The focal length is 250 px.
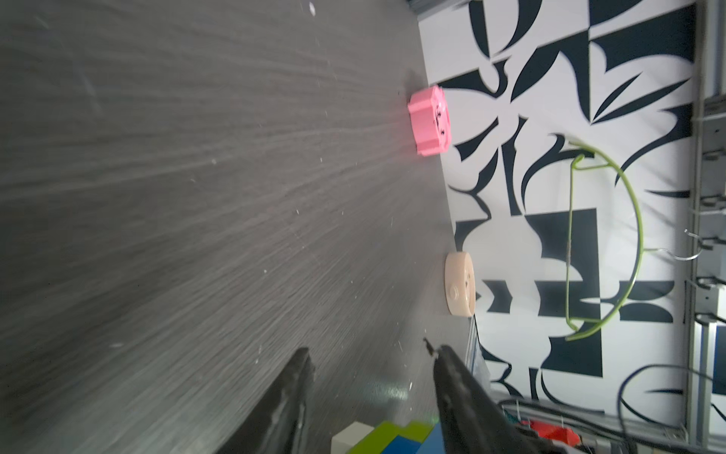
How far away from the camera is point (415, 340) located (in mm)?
345

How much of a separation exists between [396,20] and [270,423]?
493 mm

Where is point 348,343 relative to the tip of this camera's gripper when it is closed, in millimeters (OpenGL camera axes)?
(-18, -48, -118)

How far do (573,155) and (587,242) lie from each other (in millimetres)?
185

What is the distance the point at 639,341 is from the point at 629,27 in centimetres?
61.2

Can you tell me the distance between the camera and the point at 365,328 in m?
0.238

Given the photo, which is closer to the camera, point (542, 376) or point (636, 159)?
point (636, 159)

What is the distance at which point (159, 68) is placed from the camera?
0.112 m

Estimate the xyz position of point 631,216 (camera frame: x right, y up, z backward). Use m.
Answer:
(0.534, 0.004, -0.517)

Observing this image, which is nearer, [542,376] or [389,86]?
[389,86]

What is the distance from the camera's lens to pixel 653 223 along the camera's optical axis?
505 mm

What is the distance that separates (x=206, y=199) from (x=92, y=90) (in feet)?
0.171

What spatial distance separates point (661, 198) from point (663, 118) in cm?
14.1

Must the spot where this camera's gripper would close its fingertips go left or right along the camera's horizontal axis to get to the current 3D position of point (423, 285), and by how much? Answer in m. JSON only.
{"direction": "right", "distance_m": 0.084}

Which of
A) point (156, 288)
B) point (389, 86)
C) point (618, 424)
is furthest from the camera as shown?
point (618, 424)

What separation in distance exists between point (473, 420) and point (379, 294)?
0.210 metres

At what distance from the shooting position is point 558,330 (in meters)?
0.646

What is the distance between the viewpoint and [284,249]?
0.163 m

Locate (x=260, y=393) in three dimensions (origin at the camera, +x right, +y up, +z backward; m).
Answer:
(-0.060, -0.090, -0.139)

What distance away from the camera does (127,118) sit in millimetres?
101

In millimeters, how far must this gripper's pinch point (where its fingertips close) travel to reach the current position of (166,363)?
84

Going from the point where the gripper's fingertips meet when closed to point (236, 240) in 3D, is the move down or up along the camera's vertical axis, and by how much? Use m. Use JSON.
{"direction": "up", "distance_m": 0.039}

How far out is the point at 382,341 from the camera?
0.264m

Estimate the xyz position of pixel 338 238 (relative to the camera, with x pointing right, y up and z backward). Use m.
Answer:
(-0.027, -0.016, -0.215)

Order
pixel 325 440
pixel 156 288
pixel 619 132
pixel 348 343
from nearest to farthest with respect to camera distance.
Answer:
pixel 156 288, pixel 325 440, pixel 348 343, pixel 619 132

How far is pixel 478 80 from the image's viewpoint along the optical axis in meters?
0.568

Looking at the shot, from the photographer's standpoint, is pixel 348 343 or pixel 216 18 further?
pixel 348 343
